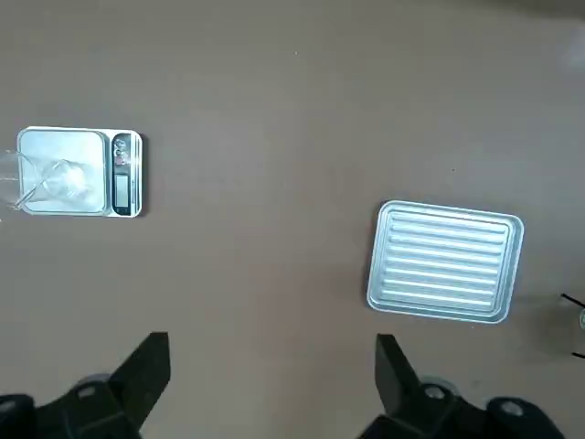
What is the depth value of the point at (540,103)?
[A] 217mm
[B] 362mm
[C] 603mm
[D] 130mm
C

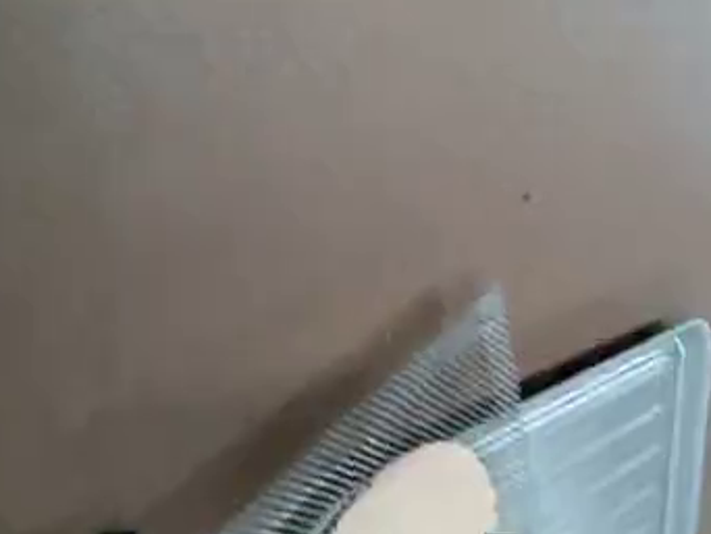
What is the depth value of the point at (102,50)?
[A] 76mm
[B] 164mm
B

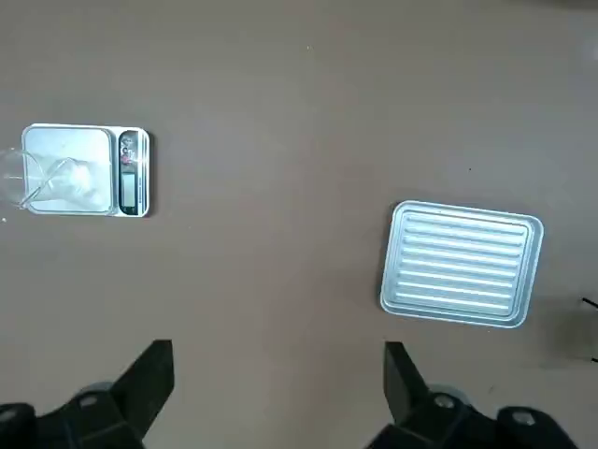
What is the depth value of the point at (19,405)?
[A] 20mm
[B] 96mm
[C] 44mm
B

